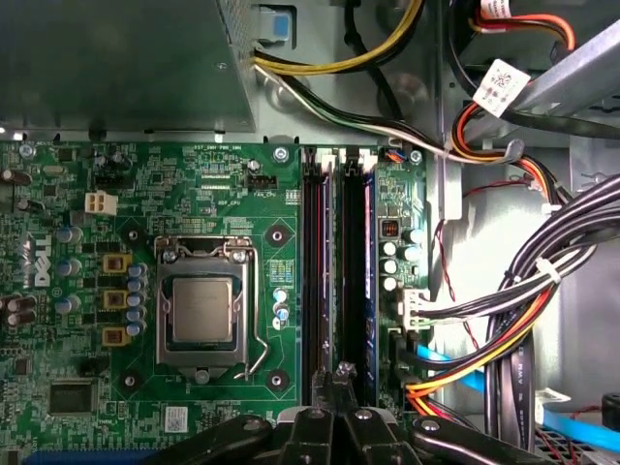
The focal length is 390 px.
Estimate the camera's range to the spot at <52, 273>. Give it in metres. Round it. 0.20 m.
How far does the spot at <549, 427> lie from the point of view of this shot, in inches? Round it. 7 in.
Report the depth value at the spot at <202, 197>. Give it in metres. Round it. 0.20 m.
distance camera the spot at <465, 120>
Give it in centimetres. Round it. 18 cm.
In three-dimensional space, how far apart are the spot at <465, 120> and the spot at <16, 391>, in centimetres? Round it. 26 cm.
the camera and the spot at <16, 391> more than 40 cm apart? No.
